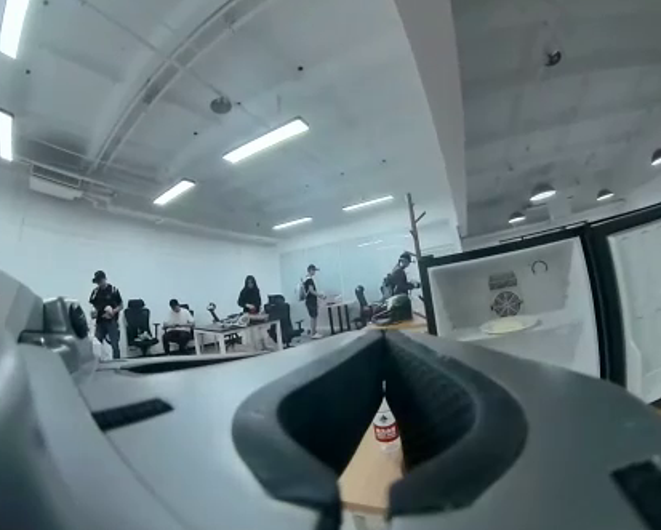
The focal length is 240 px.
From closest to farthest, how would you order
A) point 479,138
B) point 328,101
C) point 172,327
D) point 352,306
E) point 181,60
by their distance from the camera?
point 181,60, point 328,101, point 479,138, point 172,327, point 352,306

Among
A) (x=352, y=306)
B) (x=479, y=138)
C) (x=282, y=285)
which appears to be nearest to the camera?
(x=479, y=138)

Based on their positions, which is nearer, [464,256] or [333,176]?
[464,256]

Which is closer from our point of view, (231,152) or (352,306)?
(231,152)

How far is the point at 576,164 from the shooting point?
3.208 m

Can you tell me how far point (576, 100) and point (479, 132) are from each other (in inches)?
69.10

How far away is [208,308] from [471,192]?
617.0 cm

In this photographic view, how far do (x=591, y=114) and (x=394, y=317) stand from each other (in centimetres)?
477.3

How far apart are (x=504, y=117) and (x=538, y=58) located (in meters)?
1.160

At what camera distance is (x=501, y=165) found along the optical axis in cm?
384.7

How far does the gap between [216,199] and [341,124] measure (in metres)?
3.431

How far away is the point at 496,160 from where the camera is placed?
3782mm

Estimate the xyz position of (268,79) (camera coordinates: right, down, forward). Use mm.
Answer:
(-804, -2014, 2242)

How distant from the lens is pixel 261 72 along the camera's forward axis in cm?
214.1

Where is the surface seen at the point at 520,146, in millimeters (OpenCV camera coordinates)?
(3554, -2146, 3266)

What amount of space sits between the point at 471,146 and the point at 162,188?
6.004m

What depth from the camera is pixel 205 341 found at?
4.447 metres

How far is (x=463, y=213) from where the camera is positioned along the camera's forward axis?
11.689ft

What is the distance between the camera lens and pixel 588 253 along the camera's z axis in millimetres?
336

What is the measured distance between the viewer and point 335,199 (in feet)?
17.725

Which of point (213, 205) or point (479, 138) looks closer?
point (479, 138)

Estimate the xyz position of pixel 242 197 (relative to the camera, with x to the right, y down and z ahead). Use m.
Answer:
(-1.981, -1.416, 5.217)

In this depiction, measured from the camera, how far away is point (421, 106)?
2.635 metres
